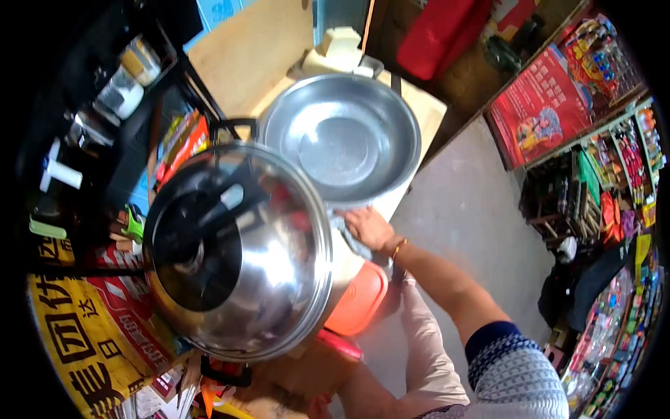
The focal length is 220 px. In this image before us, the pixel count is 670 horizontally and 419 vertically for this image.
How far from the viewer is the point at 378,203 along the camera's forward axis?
52.9cm

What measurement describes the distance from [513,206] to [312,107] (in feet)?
5.750

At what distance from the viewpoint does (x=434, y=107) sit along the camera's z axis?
0.607 metres

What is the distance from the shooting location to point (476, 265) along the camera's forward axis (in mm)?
1214

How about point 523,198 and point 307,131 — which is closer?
point 307,131

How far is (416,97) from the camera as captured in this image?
61.3 cm

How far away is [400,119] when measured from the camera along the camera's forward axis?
48.1 centimetres

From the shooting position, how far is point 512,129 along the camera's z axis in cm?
127.4

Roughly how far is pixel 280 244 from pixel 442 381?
55.3 cm

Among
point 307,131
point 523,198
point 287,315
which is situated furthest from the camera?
point 523,198

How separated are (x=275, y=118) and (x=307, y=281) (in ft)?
1.253

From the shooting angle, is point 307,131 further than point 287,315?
Yes

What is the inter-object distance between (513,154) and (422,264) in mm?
1679

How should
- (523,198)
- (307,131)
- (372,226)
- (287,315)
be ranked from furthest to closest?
(523,198), (307,131), (372,226), (287,315)

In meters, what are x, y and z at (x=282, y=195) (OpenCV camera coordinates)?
(-0.098, -0.036, 0.315)

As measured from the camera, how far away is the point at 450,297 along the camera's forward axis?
0.309m

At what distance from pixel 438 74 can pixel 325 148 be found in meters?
0.469

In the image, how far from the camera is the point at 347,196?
0.515m

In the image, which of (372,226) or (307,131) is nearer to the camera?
(372,226)

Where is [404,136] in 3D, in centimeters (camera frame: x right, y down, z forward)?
(14.1, -20.0, 48.5)

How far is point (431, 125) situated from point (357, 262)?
48.1 cm

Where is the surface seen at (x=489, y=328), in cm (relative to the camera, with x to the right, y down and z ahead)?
(18.4, 14.1, 20.4)

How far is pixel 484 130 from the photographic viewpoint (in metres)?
1.550
